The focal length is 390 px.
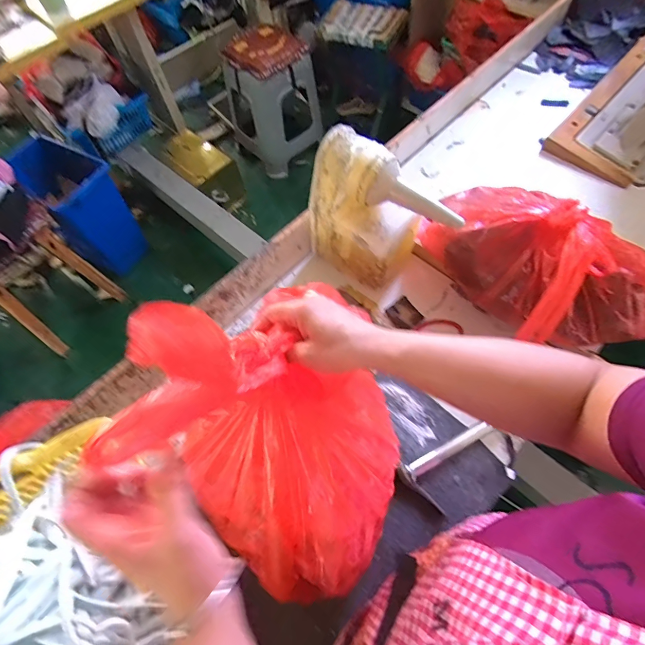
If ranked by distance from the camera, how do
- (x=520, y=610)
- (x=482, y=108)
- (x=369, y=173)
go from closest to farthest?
(x=520, y=610) < (x=369, y=173) < (x=482, y=108)

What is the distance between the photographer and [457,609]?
25.0 cm

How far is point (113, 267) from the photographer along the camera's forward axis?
1.559 m

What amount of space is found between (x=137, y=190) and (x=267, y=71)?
2.591 feet

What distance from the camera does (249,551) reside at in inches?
18.27

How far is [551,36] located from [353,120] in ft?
3.285

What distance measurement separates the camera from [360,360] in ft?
1.193

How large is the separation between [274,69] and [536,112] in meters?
1.063

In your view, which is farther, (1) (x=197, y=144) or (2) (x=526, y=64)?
(1) (x=197, y=144)

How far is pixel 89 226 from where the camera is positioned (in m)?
1.446

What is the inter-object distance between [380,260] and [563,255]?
0.904 feet

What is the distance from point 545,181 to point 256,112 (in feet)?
4.010

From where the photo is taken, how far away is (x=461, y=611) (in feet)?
0.808

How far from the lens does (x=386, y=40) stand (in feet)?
5.203

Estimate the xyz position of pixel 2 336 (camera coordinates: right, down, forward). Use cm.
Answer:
(-124.3, 5.3, 151.1)

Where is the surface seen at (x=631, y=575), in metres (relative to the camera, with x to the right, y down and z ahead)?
(0.157, 0.129, 0.198)

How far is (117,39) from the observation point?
1.648 meters

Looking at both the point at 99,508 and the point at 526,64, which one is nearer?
the point at 99,508

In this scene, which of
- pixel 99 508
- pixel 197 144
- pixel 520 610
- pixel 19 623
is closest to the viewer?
pixel 520 610

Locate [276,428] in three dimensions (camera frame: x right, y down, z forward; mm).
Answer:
(-47, 108, 396)

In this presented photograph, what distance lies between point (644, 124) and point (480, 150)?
0.307 m

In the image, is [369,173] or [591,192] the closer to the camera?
[369,173]

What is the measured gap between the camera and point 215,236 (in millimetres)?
1473
